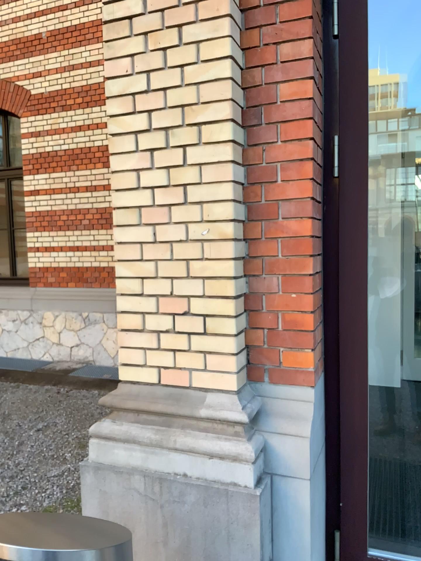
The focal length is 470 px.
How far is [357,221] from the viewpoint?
6.19ft

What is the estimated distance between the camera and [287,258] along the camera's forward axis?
1750mm

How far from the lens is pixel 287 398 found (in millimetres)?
1750

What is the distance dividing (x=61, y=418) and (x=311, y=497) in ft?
9.87

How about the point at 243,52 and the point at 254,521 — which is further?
the point at 243,52

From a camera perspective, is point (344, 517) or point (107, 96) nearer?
point (107, 96)

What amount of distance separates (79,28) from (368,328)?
122 inches

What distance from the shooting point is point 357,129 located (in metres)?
1.85

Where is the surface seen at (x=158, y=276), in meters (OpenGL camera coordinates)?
(-0.20, -0.01, -1.80)

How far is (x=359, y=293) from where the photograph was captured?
1.91 m

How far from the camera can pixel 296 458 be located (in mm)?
1717

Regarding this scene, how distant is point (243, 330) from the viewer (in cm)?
183

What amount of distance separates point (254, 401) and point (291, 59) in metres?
1.24

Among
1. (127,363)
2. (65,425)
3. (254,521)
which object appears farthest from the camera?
(65,425)

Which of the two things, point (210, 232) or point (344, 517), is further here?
point (344, 517)

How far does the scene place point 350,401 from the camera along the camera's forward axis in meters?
1.92

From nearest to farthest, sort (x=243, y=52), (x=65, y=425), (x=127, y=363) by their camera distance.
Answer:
(x=243, y=52) → (x=127, y=363) → (x=65, y=425)

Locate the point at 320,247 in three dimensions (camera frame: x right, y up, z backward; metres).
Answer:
(0.41, 0.10, -1.74)

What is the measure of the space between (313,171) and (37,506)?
8.32 feet

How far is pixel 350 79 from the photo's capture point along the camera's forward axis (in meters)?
1.83

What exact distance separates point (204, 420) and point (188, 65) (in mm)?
1290

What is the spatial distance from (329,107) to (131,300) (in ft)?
3.56

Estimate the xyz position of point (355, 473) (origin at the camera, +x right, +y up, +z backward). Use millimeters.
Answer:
(599, -819, -1929)
